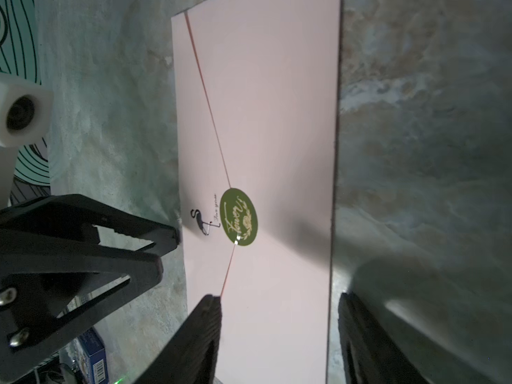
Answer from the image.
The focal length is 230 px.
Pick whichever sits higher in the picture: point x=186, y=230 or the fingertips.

In the picture, point x=186, y=230 appears higher than the fingertips.

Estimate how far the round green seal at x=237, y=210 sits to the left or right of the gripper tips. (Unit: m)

It comes to 0.022 m left.

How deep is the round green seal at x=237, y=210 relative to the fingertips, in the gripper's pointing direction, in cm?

Estimated 4.6 cm.

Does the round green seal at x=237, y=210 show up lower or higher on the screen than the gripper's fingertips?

The round green seal at x=237, y=210 is higher in the shot.

